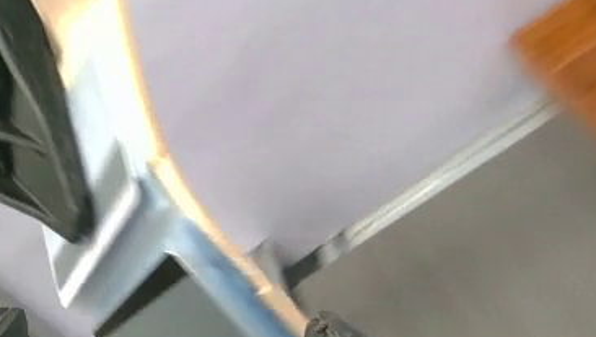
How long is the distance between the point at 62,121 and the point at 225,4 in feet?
1.67

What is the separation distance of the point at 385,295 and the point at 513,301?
0.412 ft

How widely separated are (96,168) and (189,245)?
46mm

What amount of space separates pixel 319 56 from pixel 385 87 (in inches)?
3.32

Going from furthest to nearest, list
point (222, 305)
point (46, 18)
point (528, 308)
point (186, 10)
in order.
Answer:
point (186, 10)
point (528, 308)
point (46, 18)
point (222, 305)

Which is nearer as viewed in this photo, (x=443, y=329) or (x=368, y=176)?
(x=443, y=329)

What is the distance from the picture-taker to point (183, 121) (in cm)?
75.6

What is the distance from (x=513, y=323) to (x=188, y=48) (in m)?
0.40

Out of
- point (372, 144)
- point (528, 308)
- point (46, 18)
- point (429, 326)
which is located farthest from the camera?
point (372, 144)

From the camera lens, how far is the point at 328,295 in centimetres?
74.3

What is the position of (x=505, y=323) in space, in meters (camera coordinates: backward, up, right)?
(-0.610, -0.129, 0.168)

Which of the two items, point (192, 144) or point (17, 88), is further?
point (192, 144)

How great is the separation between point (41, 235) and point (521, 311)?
1.667ft

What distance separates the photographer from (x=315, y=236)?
0.88 m

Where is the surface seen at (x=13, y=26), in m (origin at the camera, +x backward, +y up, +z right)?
(-0.226, 0.047, -0.094)

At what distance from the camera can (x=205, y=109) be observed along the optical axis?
2.483ft

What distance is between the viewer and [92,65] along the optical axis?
0.20m

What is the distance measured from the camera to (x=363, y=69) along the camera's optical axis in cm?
77.8

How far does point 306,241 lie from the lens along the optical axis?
0.88 meters

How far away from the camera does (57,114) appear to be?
0.713 ft

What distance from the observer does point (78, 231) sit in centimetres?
20.5

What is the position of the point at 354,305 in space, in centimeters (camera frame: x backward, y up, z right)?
(-71.6, -13.7, 5.4)

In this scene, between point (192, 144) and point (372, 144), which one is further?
point (372, 144)
